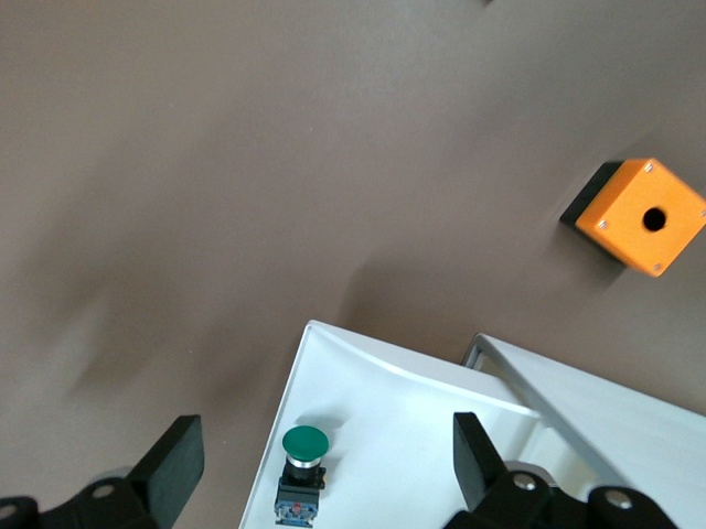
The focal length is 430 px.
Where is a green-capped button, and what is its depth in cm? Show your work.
Location: (305, 443)
Edges: (291, 429), (319, 457)
Size in pixels = sqrt((319 - 291)^2 + (457 - 429)^2) = 40 px
True size: about 3.3 cm
Depth = focal length * true size / size in pixels = 430 * 3.3 / 40 = 35.5 cm
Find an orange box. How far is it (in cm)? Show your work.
Location: (633, 208)
Edges: (594, 177), (682, 248)
Size in pixels = sqrt((682 - 594)^2 + (248 - 177)^2) = 113 px
True size: about 9.6 cm
Depth = focal length * true size / size in pixels = 430 * 9.6 / 113 = 36.5 cm
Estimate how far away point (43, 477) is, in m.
0.475
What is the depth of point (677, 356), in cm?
45.4
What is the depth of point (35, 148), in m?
0.395
